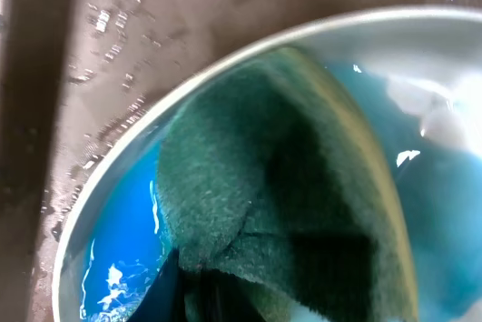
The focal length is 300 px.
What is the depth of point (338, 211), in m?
0.087
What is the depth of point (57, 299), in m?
0.109
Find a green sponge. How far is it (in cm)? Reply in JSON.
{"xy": [278, 198], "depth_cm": 8.6}
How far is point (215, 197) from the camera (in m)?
0.084
